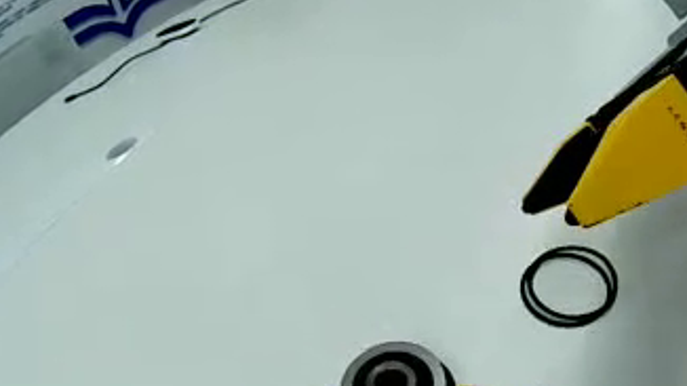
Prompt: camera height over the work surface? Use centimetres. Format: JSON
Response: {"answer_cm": 17.2}

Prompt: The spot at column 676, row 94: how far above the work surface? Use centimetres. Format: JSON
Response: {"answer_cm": 11.3}

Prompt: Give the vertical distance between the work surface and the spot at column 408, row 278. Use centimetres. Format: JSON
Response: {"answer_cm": 0.0}

